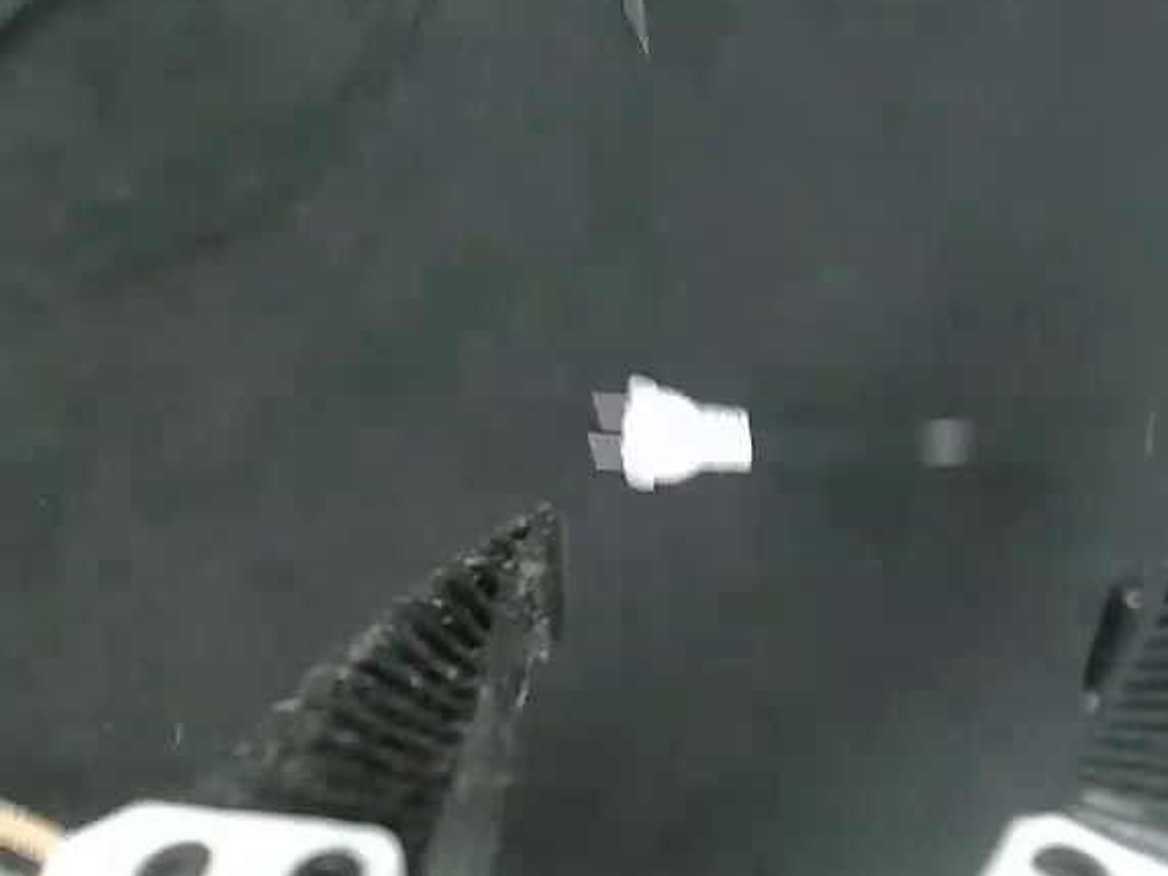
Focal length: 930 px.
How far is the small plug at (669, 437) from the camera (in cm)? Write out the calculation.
Physical size ≈ 3.1 cm
Edge pixels: (653, 490), (683, 395)
Size in pixels = √((683 - 653)² + (490 - 395)²) = 100 px
Distance from the camera = focal length · physical size / size in pixels = 930 · 3.1 / 100 = 28.8 cm
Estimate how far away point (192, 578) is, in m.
0.251
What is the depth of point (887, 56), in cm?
27.4
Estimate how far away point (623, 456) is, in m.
0.279
